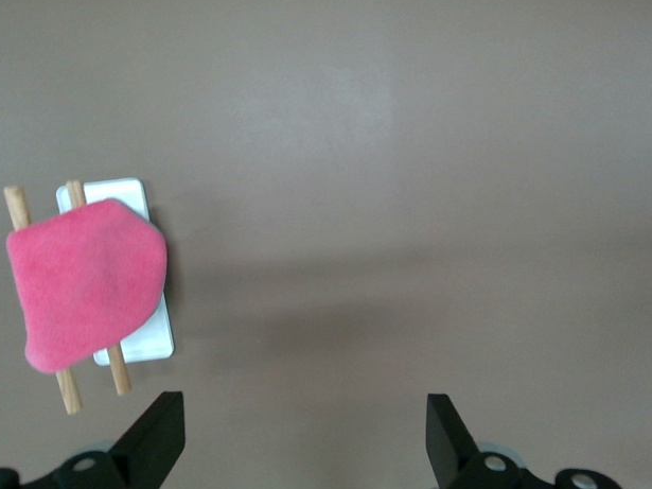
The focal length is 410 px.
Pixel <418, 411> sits five hundred eighty-four millimetres from the camera.
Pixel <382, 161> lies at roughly five hundred twenty-four millimetres from the camera.
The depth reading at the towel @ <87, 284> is four hundred thirty-five millimetres.
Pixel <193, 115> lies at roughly five hundred thirteen millimetres from the camera.
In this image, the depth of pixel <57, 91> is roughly five hundred seven millimetres.
